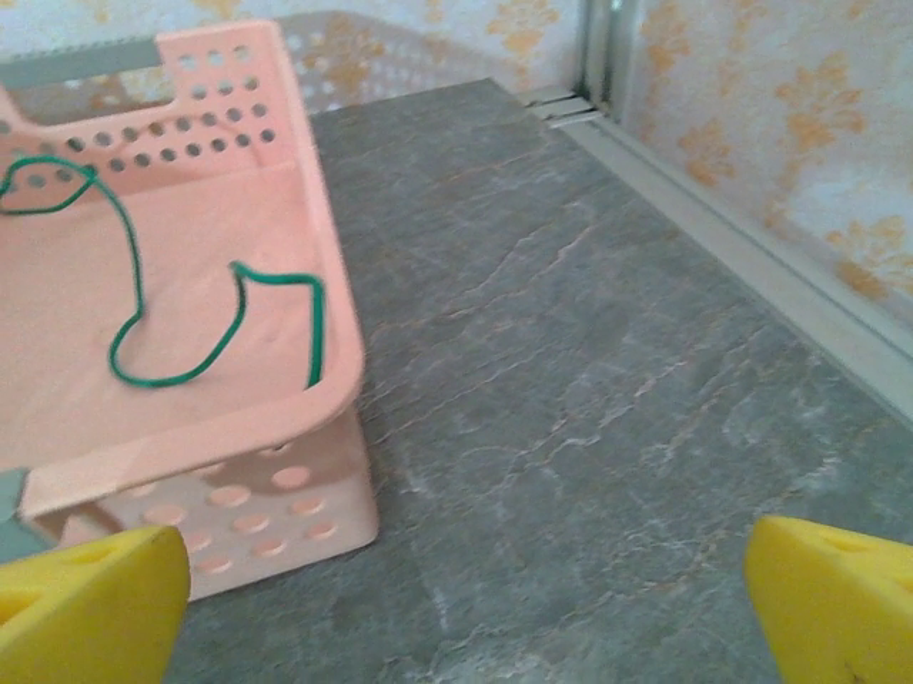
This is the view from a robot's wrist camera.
sideways move needed to align with the pink basket at (214, 485)?
(1) 5.5cm to the left (2) 5.5cm to the right
Answer:
(1)
How far is the pink basket at (214, 485) beyond where the jaws currently end, along the gripper axis?
(1) 1.3cm (2) 0.6cm (3) 2.7cm
Answer:
(3)
What's the straight-line gap from fingertip to the aluminium rail at (702, 221)?
(1) 28.7cm (2) 18.3cm
Answer:
(1)
